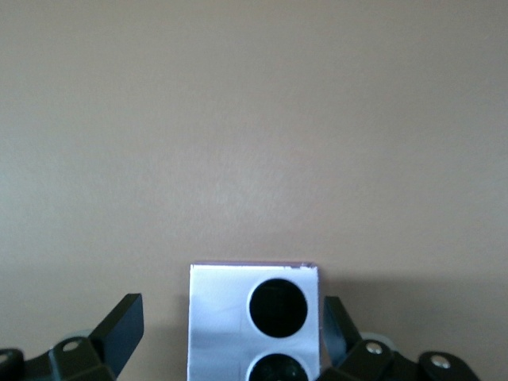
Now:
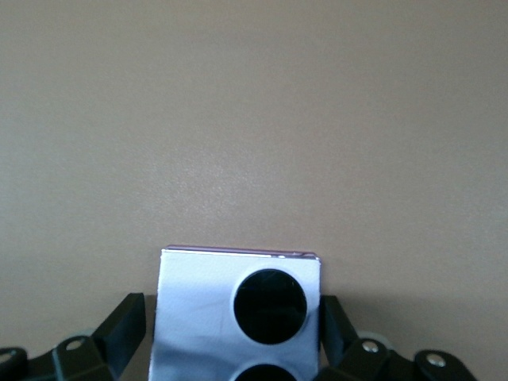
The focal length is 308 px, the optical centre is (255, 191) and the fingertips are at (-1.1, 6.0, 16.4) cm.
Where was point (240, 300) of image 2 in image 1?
[253, 303]
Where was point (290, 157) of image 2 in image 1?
[282, 181]
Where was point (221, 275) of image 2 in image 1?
[238, 285]
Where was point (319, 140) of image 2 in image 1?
[305, 164]
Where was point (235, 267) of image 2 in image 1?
[248, 278]
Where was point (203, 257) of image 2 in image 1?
[223, 271]
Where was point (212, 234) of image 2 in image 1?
[224, 250]
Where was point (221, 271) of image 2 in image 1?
[237, 281]
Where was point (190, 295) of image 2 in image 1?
[214, 301]
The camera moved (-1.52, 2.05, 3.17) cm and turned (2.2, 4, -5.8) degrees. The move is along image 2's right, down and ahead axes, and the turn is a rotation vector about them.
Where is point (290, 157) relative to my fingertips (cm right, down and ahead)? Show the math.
Match in image 1: (282, 181)
Lens distortion: small
Corrected for the turn = (282, 181) rotated by (-2.2, -4, 5.8) degrees = (261, 195)
Shift in y = 195 - 157 = 38 px
Pixels from centre = 195 - 191 = 4 px
Depth = (focal length * move down - pixels from centre * move ahead) / shift = (308 * 2.05 - 4 * 3.17) / 38 = (631.4 - 12.68) / 38 = 618.72 / 38 = 16.3 cm
Right of the camera = (x - centre x) * depth / focal length = (290 - 255) * 16.3 / 308 = 1.9 cm
Down from the camera = (y - centre y) * depth / focal length = (157 - 191) * 16.3 / 308 = -1.8 cm
Offset = (right, down, depth) - fingertips = (1.9, -1.8, 16.3) - (-1.1, 6.0, 16.4) = (3.0, -7.8, -0.1) cm
If I closed now, would that point be between the fingertips? no
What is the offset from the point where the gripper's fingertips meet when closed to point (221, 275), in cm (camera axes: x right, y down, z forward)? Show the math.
Match in image 1: (238, 285)
Lens distortion: small
Corrected for the turn = (238, 285) rotated by (-2.2, -4, 5.8) degrees = (206, 295)
Shift in y = 295 - 275 = 20 px
Pixels from centre = 295 - 191 = 104 px
Depth = (focal length * move down - pixels from centre * move ahead) / shift = (308 * 2.05 - 104 * 3.17) / 20 = (631.4 - 329.68) / 20 = 301.72 / 20 = 15.1 cm
Right of the camera = (x - centre x) * depth / focal length = (221 - 255) * 15.1 / 308 = -1.7 cm
Down from the camera = (y - centre y) * depth / focal length = (275 - 191) * 15.1 / 308 = 4.1 cm
Offset = (right, down, depth) - fingertips = (-1.7, 4.1, 15.1) - (-1.1, 6.0, 16.4) = (-0.6, -1.9, -1.3) cm
If I closed now, would that point be between the fingertips? no
